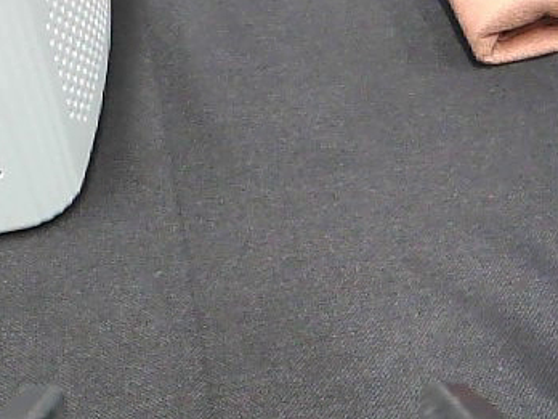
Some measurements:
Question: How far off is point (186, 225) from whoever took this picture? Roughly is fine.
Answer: 45 cm

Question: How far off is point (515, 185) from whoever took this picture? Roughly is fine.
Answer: 47 cm

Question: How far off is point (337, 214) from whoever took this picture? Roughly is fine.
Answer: 46 cm

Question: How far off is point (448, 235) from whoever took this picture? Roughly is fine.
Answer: 45 cm

